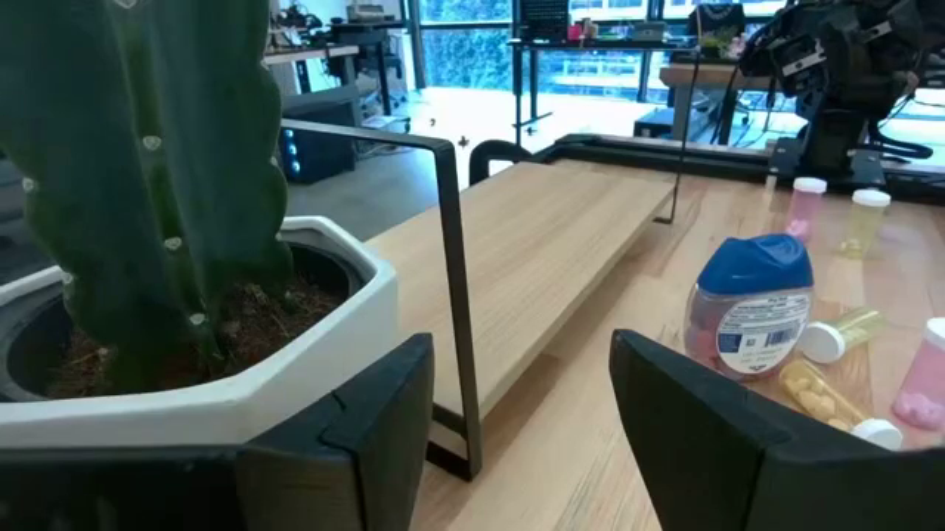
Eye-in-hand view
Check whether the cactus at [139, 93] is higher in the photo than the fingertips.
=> Yes.
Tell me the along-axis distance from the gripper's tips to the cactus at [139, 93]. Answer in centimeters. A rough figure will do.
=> 2 cm.
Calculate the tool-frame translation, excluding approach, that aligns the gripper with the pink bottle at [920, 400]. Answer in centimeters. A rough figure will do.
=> Right 25 cm, then down 11 cm.
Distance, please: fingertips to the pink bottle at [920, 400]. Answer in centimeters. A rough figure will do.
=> 30 cm.
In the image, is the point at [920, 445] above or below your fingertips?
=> Below.
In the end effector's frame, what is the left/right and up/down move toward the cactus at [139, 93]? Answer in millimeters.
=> Left 89 mm, then up 56 mm.
